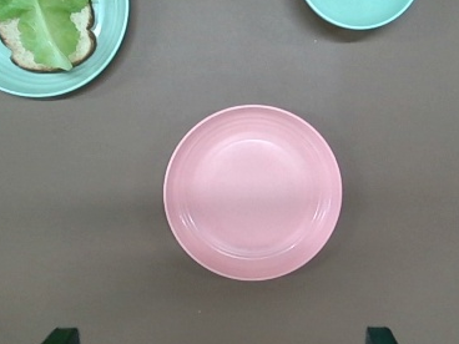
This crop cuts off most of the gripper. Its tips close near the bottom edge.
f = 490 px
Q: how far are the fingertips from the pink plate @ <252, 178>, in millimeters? 395 millimeters.
